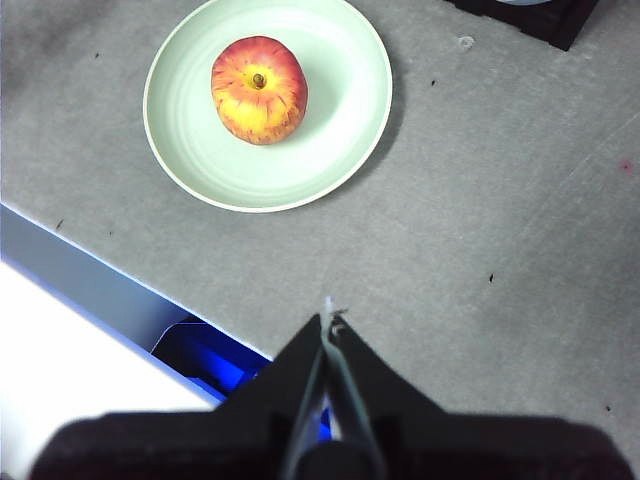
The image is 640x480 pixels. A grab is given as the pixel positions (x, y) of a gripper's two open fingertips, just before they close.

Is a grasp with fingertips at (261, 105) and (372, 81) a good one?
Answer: No

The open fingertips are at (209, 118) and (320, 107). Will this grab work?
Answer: Yes

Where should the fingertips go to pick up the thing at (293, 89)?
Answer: [[207, 124], [317, 75]]

